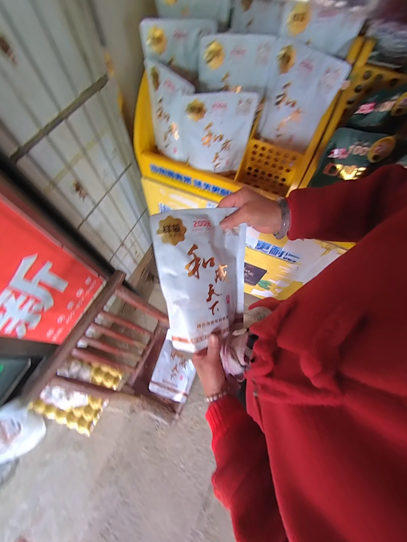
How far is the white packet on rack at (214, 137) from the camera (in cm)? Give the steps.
Endpoints: (218, 91), (218, 173)
Physical size: about 20.9 cm
Apparent size = 173 - 91 = 82 px
Focal length: about 210 px
Distance from the camera = focal length * physical size / apparent size = 210 * 20.9 / 82 = 53.5 cm
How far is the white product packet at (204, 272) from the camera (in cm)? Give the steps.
Endpoints: (175, 210), (196, 352)
Physical size: about 26.3 cm
Apparent size = sqrt((196 - 175)^2 + (352 - 210)^2) = 144 px
Distance from the camera = focal length * physical size / apparent size = 210 * 26.3 / 144 = 38.4 cm
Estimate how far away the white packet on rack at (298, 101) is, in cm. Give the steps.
Endpoints: (314, 49), (279, 145)
Physical size: about 24.6 cm
Apparent size = sqrt((314 - 279)^2 + (145 - 49)^2) = 102 px
Distance from the camera = focal length * physical size / apparent size = 210 * 24.6 / 102 = 50.6 cm
